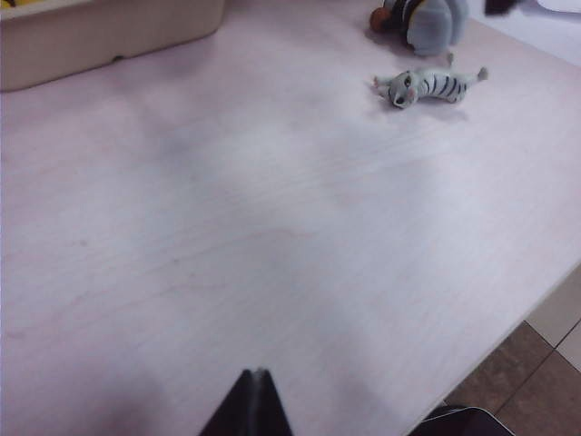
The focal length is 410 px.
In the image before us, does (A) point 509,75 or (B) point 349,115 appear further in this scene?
(A) point 509,75

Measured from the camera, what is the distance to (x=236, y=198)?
0.633ft

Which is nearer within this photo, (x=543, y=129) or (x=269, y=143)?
(x=269, y=143)

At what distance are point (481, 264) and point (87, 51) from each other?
227 millimetres

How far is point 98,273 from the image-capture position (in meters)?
0.165

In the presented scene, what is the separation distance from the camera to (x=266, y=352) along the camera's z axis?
0.502 ft

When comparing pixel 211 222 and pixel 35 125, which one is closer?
pixel 211 222

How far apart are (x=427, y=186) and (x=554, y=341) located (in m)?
0.909

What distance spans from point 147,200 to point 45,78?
0.100 meters

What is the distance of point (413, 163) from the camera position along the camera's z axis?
8.54 inches

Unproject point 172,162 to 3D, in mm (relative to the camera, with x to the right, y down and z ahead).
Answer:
(-61, -28, 202)

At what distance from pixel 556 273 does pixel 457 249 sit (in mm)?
44

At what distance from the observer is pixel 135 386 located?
0.467 feet

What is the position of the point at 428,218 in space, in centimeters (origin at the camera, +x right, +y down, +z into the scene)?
(6.2, 0.0, 19.7)

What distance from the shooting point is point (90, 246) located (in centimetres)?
17.1

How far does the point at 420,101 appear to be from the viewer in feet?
0.811

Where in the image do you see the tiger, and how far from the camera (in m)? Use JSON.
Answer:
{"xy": [427, 86], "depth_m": 0.231}

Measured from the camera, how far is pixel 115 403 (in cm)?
13.9
